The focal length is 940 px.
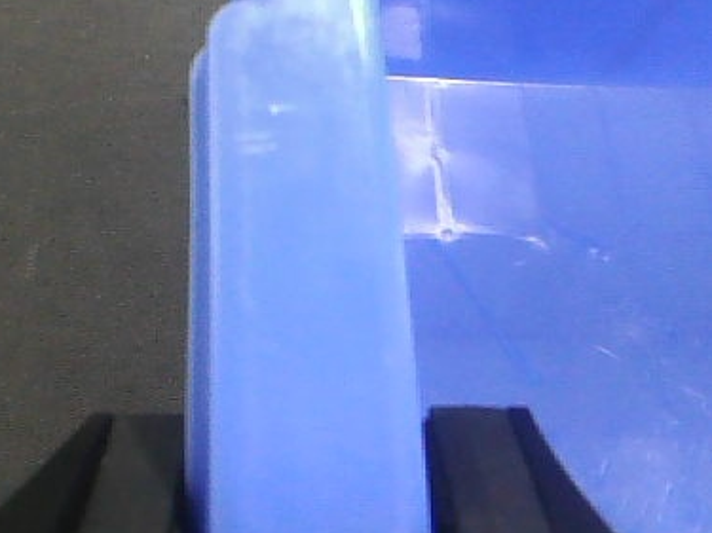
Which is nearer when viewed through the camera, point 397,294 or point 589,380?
point 397,294

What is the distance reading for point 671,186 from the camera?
33.2 cm

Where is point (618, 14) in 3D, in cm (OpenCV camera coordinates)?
(8.2, -7.9, 29.9)

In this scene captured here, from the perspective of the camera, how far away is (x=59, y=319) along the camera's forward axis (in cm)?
45.6

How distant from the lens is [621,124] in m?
0.335

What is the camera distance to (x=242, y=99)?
0.098 meters

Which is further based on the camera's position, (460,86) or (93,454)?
(460,86)

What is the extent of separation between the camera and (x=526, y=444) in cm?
9.7

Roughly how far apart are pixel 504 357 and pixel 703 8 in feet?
0.410

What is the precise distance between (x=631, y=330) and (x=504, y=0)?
0.111 m

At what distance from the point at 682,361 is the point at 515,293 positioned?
0.182 ft

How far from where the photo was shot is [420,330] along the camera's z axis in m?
0.297

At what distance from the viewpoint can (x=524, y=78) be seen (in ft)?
1.086

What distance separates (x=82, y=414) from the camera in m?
0.438

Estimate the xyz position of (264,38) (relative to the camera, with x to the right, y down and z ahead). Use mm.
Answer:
(-10, -25, 101)

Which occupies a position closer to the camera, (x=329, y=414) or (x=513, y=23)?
(x=329, y=414)

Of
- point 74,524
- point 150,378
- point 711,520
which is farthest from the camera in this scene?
point 150,378

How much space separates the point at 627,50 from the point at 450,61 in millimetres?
58

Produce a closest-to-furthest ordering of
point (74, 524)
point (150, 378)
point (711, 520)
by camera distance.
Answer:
point (74, 524) → point (711, 520) → point (150, 378)

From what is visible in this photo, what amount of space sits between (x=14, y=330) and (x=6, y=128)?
0.122m

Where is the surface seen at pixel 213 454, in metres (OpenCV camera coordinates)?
(-0.013, 0.017, 0.086)

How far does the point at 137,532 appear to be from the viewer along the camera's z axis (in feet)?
0.272

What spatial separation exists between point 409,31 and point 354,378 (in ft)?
0.782
